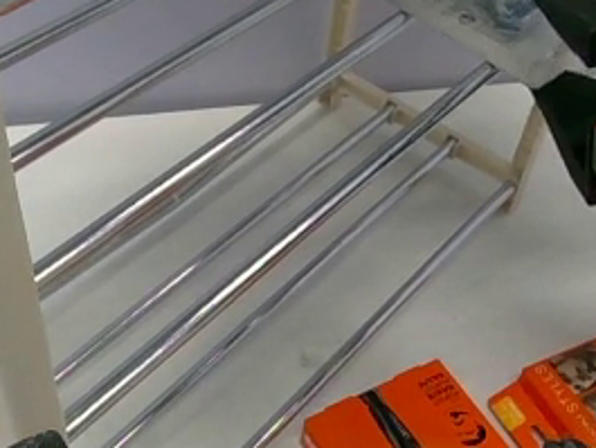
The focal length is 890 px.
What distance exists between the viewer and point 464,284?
0.623 metres

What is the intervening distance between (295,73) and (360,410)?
32.5cm

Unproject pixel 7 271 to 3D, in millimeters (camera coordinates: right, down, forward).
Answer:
(-72, 12, 223)

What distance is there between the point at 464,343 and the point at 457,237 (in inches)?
3.66

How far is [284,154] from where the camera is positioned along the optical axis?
70.1 centimetres

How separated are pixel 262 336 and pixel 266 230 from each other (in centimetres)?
9.4

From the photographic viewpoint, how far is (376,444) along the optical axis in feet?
1.622

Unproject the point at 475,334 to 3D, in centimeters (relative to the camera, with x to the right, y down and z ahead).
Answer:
(12.1, 7.5, 59.2)

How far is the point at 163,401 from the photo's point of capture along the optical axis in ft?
1.719

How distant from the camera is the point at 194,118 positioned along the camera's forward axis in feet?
2.355

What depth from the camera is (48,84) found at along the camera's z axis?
68.7cm

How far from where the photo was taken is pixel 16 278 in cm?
22.6

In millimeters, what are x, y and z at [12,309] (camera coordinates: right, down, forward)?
(-74, 23, 231)

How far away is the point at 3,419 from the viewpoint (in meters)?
0.261

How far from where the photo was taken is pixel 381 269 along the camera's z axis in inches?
24.61

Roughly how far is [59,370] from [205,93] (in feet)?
0.921
